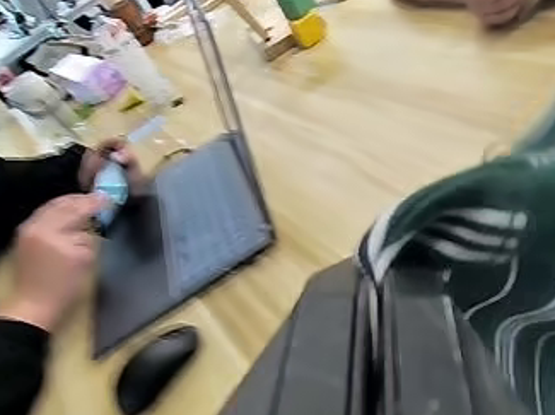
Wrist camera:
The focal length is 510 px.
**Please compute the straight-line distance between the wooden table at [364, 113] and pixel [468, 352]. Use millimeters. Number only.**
615

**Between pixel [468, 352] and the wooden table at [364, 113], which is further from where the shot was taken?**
wooden table at [364, 113]

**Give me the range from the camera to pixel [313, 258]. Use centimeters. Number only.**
51

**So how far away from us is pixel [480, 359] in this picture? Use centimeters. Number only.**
6

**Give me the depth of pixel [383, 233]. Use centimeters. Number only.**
9

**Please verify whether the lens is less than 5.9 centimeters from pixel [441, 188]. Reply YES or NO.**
NO

